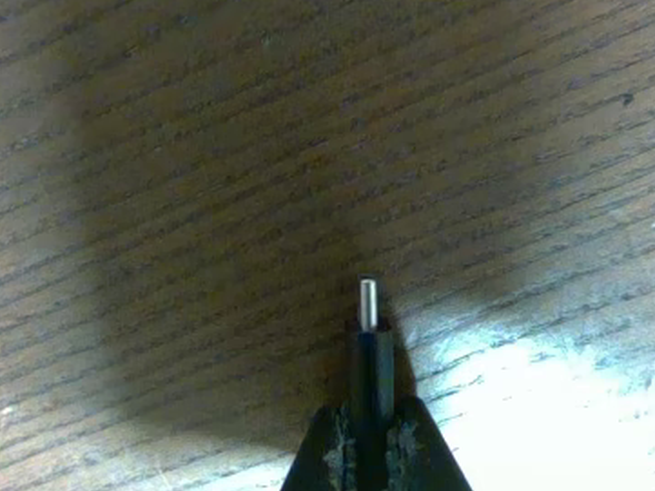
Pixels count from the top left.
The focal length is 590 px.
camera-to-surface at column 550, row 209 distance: 0.09m
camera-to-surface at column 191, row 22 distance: 0.08m
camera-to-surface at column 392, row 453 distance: 0.08m
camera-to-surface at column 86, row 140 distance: 0.09m
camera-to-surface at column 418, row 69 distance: 0.08m
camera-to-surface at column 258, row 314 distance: 0.09m
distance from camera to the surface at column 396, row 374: 0.09m
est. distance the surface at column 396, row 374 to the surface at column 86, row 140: 0.06m
